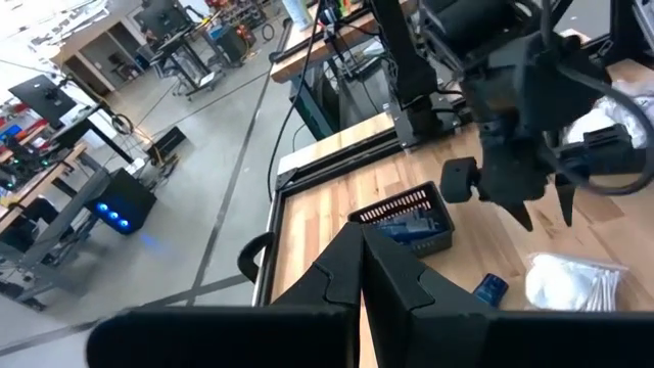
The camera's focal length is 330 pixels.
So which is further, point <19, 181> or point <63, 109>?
Point <63, 109>
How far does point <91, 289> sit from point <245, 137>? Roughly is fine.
Around 2.1 metres
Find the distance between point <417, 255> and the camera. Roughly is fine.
Around 0.5 metres
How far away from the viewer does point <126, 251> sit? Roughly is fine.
Around 3.2 metres
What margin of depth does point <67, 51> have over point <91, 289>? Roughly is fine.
Around 1.9 metres
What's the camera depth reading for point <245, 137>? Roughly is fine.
Around 3.8 metres
